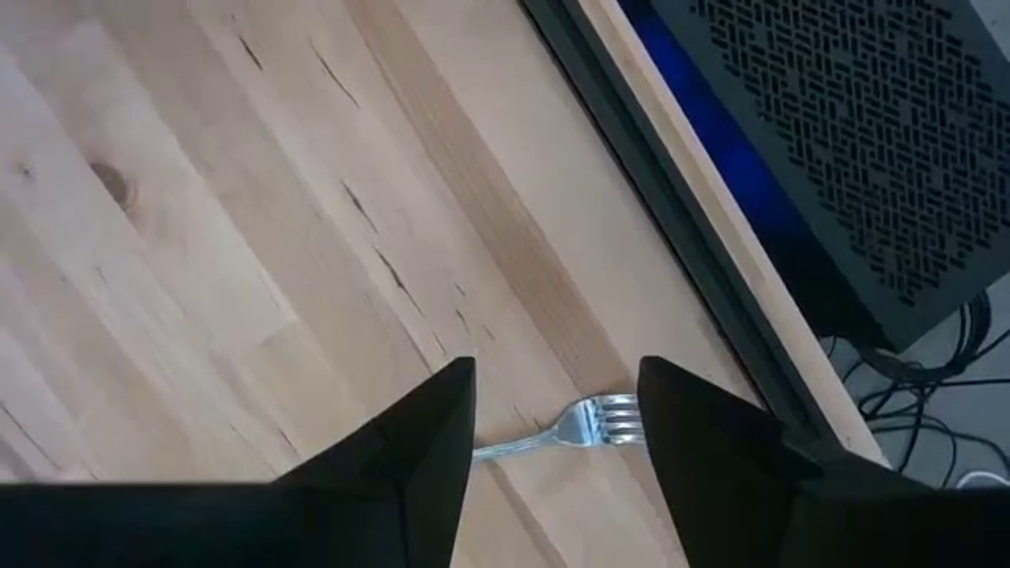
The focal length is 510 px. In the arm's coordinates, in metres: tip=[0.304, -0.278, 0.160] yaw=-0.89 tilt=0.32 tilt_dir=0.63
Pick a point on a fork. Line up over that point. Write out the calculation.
Fork: at (602, 418)
Where the gripper would land: (522, 310)
Error right in the picture ≈ 0.044 m
Error up in the picture ≈ -0.059 m
Picture right, in the arm's axes = (cos(yaw), sin(yaw)) = (cos(-0.89), sin(-0.89)) = (0.629, -0.777)
Picture up, in the arm's axes = (-sin(yaw), cos(yaw)) = (0.777, 0.629)
Move = error right * picture right + error up * picture up = 0.044 * (0.629, -0.777) + (-0.059) * (0.777, 0.629) = (-0.018, -0.071) m
Target = tip + move = (0.304, -0.278) + (-0.018, -0.071) = (0.286, -0.349) m
Length of the move = sqrt((-0.018)^2 + (-0.071)^2) = 0.073 m
Lined up to begin with (within 0.02 m)? 0.073 >= 0.02, so no
